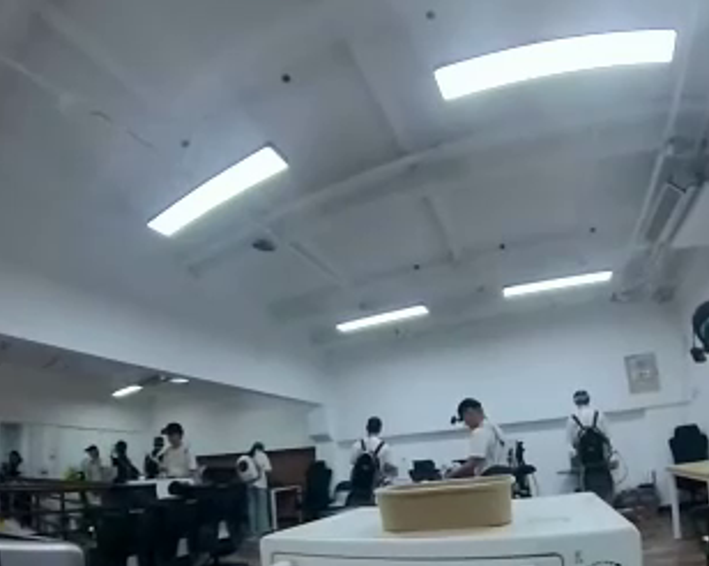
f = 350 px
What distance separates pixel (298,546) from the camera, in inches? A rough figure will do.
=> 13 inches.
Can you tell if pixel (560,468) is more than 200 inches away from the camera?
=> No.
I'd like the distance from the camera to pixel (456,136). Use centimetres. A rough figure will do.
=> 277 centimetres.
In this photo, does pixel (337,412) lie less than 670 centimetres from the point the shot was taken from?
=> Yes.
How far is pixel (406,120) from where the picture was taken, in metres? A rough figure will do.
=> 2.70 metres.
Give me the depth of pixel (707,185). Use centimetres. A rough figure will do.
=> 194 centimetres.
